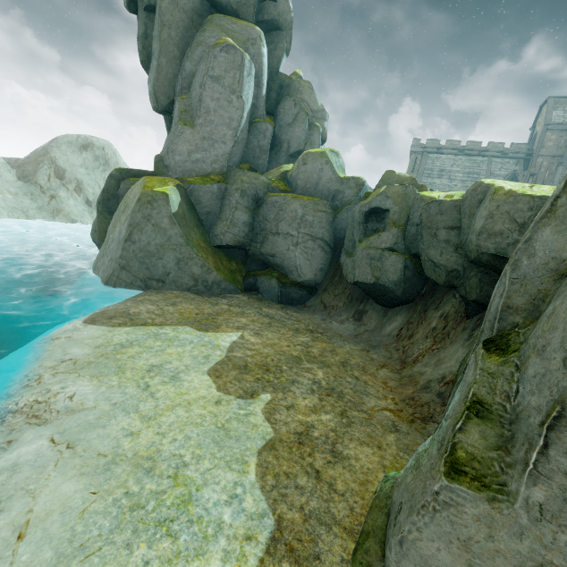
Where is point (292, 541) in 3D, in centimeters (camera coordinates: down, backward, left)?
(353, -392, -13)

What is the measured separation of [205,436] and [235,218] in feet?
41.7

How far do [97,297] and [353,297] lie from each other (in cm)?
1303

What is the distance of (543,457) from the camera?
59.6 inches

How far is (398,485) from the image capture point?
2.44m

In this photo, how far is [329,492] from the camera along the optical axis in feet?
15.7

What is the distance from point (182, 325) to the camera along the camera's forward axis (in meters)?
10.5

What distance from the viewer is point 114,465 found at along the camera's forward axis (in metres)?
4.59

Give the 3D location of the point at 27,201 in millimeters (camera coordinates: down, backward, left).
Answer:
(-10105, -35356, 31630)

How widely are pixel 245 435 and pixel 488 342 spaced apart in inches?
196

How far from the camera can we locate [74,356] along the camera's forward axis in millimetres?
7588

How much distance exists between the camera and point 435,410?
290 inches

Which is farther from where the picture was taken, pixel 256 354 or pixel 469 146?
pixel 469 146

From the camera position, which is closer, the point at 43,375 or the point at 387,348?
the point at 43,375

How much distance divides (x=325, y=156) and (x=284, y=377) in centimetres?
1287

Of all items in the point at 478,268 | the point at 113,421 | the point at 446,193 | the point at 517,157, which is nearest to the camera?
the point at 113,421

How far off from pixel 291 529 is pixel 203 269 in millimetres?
12580

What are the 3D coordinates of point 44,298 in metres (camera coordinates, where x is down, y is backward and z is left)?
(1.00, -19.40, 16.20)

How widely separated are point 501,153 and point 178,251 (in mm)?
52725

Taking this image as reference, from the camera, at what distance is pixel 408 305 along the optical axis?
1182 centimetres

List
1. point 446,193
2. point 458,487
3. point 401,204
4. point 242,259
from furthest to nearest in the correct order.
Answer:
point 242,259, point 401,204, point 446,193, point 458,487

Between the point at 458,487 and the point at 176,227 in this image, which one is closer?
the point at 458,487

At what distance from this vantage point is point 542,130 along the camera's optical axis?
40.9 meters
